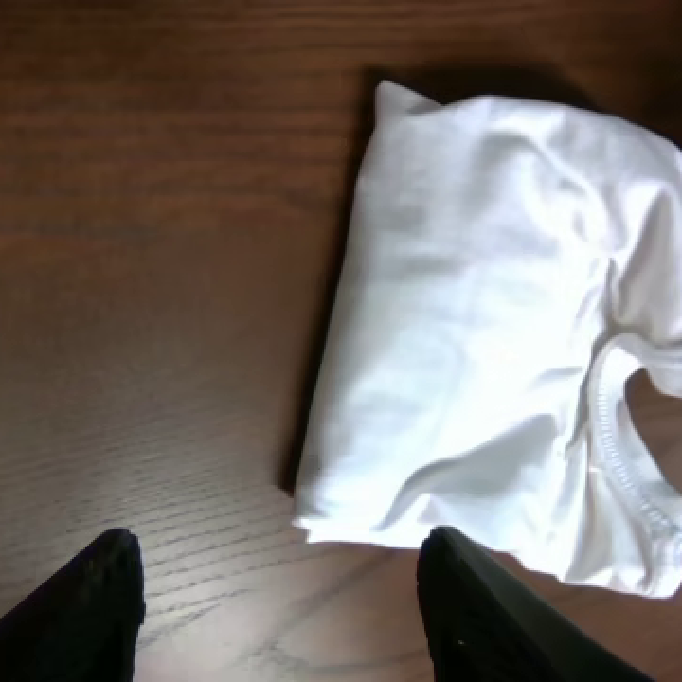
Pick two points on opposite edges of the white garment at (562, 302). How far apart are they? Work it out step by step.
Actual span: about 21.2 cm
Edges: (513, 554), (600, 116)
Apparent span = sqrt((600 - 513)^2 + (554 - 116)^2) = 447 px
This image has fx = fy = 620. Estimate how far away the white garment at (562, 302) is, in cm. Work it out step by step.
Depth = focal length * actual span / apparent span = 620 * 21.2 / 447 = 29.4 cm
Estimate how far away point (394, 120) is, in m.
0.274
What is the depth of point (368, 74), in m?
0.297
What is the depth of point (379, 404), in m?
0.281
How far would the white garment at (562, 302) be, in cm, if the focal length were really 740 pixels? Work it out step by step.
Depth = focal length * actual span / apparent span = 740 * 21.2 / 447 = 35.1 cm
